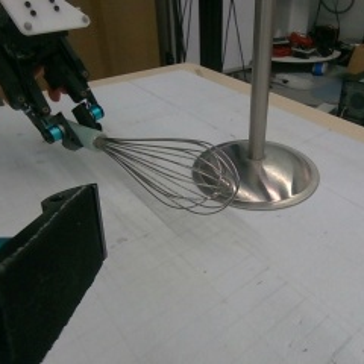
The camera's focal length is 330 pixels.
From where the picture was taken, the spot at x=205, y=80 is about 26.1in away.
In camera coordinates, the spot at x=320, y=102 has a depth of 88.4in.
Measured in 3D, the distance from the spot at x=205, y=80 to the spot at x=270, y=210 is 16.3in.
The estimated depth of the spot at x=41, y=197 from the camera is 14.4in.
